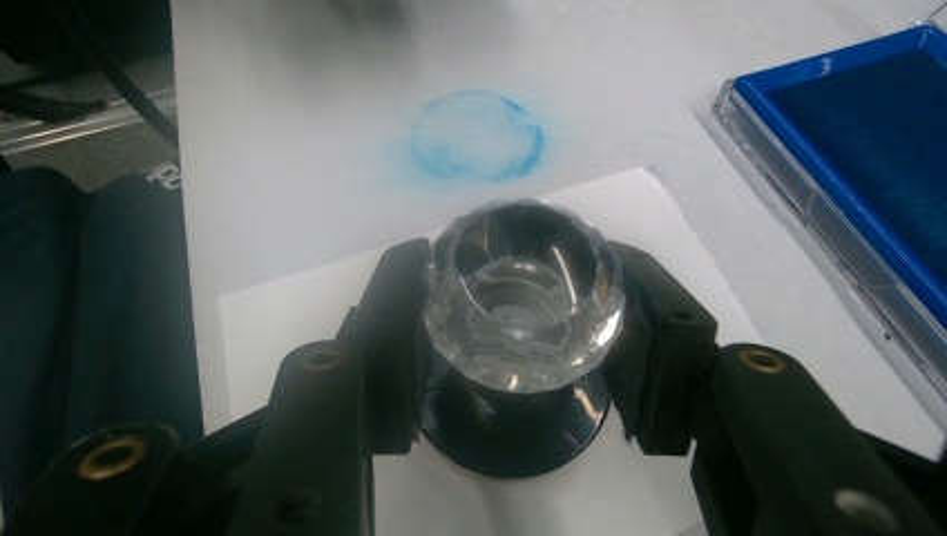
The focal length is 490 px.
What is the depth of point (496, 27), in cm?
20.8
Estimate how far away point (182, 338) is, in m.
0.181
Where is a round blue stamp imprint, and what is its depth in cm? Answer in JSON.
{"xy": [479, 139], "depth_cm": 17.9}
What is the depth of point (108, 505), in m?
0.050
